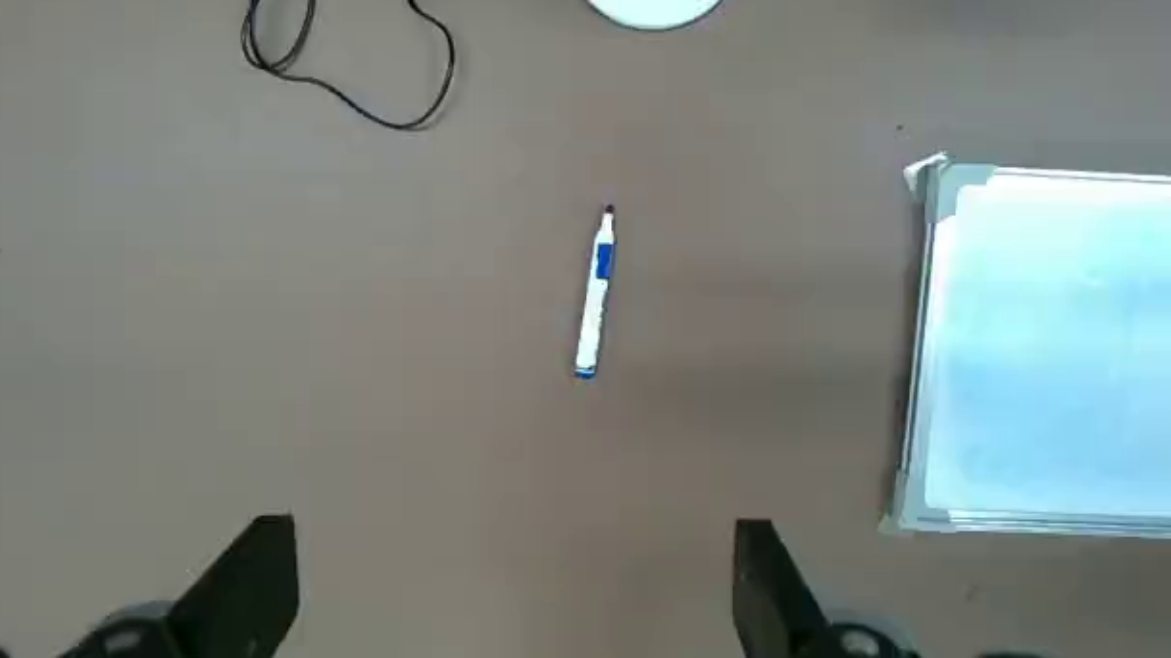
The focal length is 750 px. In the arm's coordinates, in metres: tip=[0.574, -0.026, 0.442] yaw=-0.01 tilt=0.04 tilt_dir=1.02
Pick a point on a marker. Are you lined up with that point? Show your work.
Marker: at (595, 297)
Where the gripper would land: (546, 300)
Error right in the picture ≈ 0.039 m
Error up in the picture ≈ 0.003 m
Picture right, in the arm's axes = (cos(yaw), sin(yaw)) = (cos(-0.01), sin(-0.01)) = (1.000, -0.010)
Picture up, in the arm's axes = (-sin(yaw), cos(yaw)) = (0.010, 1.000)
Move = error right * picture right + error up * picture up = 0.039 * (1.000, -0.010) + 0.003 * (0.010, 1.000) = (0.039, 0.003) m
Target = tip + move = (0.574, -0.026) + (0.039, 0.003) = (0.613, -0.023) m
Distance to move = sqrt(0.039^2 + 0.003^2) = 0.039 m
Lined up (within 0.02 m)? 0.039 >= 0.02, so no
